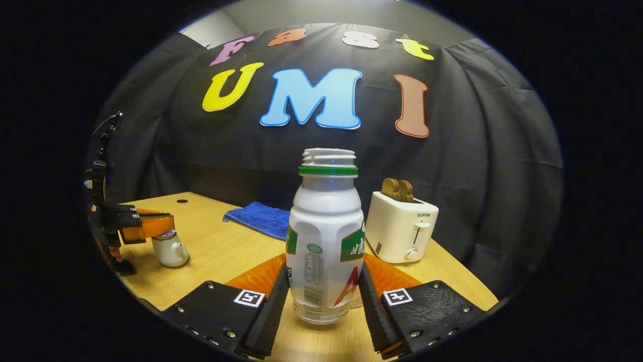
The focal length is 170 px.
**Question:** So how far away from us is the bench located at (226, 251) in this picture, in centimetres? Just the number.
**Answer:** 28.1

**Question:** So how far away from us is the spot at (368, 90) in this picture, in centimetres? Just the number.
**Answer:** 46.1

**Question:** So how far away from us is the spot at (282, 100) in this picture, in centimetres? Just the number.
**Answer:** 48.4

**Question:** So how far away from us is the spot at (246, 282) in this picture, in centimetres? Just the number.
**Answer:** 7.6

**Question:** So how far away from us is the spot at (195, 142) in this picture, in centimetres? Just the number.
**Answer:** 53.8

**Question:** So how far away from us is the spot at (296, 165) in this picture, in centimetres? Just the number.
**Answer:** 52.2

